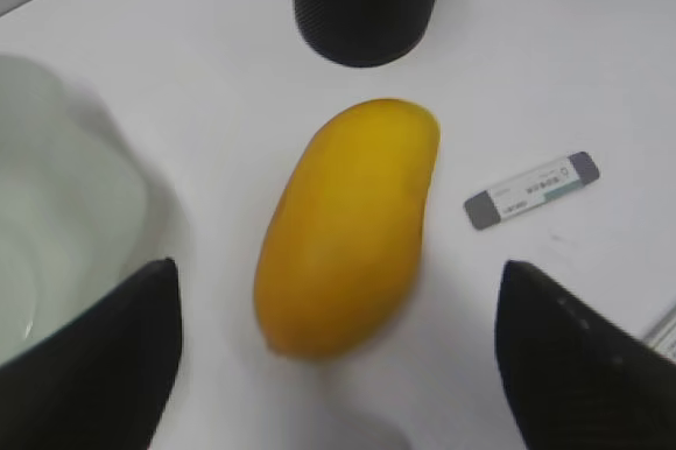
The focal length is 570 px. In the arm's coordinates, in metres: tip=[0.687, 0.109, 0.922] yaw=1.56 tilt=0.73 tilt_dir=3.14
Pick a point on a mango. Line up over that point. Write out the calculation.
Mango: pixel (347, 224)
Spot straight below the gripper: (331, 332)
Error right in the picture ≈ 0.006 m
Error up in the picture ≈ 0.039 m
Picture right, in the arm's axes = (cos(yaw), sin(yaw)) = (cos(1.56), sin(1.56)) = (0.011, 1.000)
Picture up, in the arm's axes = (-sin(yaw), cos(yaw)) = (-1.000, 0.011)
Move = error right × picture right + error up × picture up = 0.006 × (0.011, 1.000) + 0.039 × (-1.000, 0.011) = (-0.039, 0.006) m
Goal = tip + move = (0.687, 0.109) + (-0.039, 0.006) = (0.648, 0.115) m
Length of the move = √((-0.039)² + 0.006²) = 0.039 m
Lined up before the move (within 0.02 m)? 0.039 ≥ 0.02, so no
